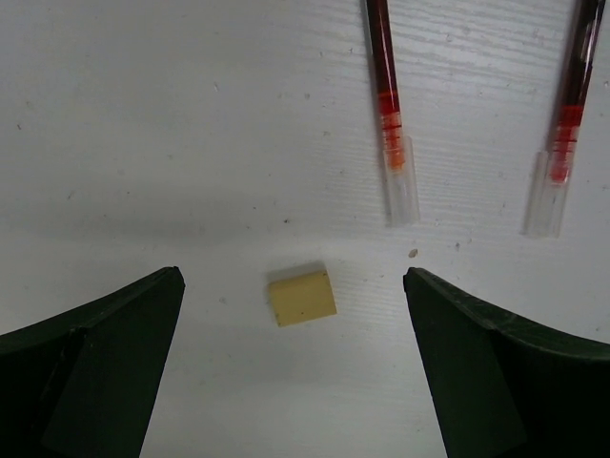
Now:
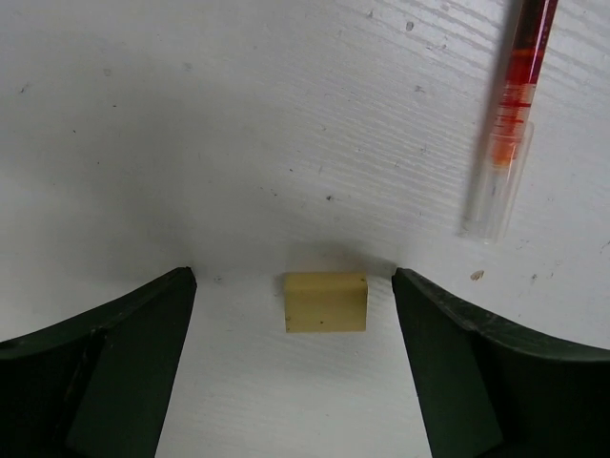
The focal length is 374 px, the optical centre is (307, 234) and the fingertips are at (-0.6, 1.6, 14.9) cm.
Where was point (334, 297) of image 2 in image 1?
[307, 291]
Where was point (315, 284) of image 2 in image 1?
[291, 286]
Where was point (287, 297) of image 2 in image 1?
[273, 300]
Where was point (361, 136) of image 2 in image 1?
[296, 174]
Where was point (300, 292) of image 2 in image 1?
[281, 293]
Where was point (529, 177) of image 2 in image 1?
[423, 173]
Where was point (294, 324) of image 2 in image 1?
[283, 319]
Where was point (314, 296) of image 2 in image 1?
[291, 294]
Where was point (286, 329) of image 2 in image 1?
[278, 325]
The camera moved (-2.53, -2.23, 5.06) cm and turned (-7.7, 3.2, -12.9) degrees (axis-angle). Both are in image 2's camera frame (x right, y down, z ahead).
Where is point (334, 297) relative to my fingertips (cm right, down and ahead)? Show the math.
Same point in image 1: (307, 291)
Lens distortion: small
With the camera's turn undone = (307, 291) rotated by (7.7, -3.2, 12.9) degrees = (279, 237)
Shift in y = 237 − 297 = -60 px
Pixels from centre = 237 − 234 = 3 px
Depth = (focal length × move down − pixels from centre × move ahead) ÷ shift = (374 × (-2.23) − 3 × 5.06) ÷ (-60) = (-834.02 − 15.18) ÷ (-60) = -849.2 ÷ (-60) = 14.2 cm
Right of the camera = (x − centre x) × depth ÷ focal length = (334 − 307) × 14.2 ÷ 374 = 1.0 cm
Down from the camera = (y − centre y) × depth ÷ focal length = (297 − 234) × 14.2 ÷ 374 = 2.4 cm
Offset = (right, down, depth) − fingertips = (1.0, 2.4, 14.2) − (-0.6, 1.6, 14.9) = (1.6, 0.8, -0.7) cm
Would closing now pinch that exact spot? yes
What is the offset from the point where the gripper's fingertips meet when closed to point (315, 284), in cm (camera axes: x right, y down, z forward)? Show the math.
Same point in image 1: (291, 286)
Lens distortion: small
With the camera's turn undone = (291, 286) rotated by (7.7, -3.2, 12.9) degrees = (265, 229)
Shift in y = 229 − 284 = -55 px
Pixels from centre = 229 − 234 = -5 px
Depth = (focal length × move down − pixels from centre × move ahead) ÷ shift = (374 × (-2.23) − (-5) × 5.06) ÷ (-55) = (-834.02 − (-25.3)) ÷ (-55) = -808.72 ÷ (-55) = 14.7 cm
Right of the camera = (x − centre x) × depth ÷ focal length = (315 − 307) × 14.7 ÷ 374 = 0.3 cm
Down from the camera = (y − centre y) × depth ÷ focal length = (284 − 234) × 14.7 ÷ 374 = 2.0 cm
Offset = (right, down, depth) − fingertips = (0.3, 2.0, 14.7) − (-0.6, 1.6, 14.9) = (0.9, 0.4, -0.2) cm
Would closing now pinch that exact spot? yes
